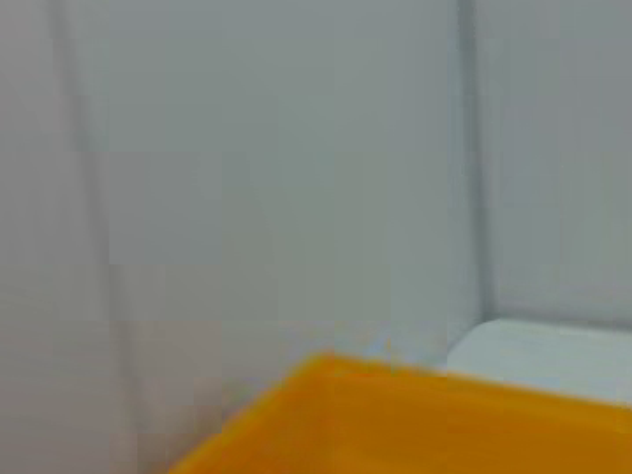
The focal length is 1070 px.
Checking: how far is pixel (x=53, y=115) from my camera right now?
49.0cm
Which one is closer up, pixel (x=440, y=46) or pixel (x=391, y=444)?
pixel (x=391, y=444)
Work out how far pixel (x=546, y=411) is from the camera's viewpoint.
53.5cm
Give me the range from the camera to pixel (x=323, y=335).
70.2cm
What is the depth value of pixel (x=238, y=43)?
60.2cm
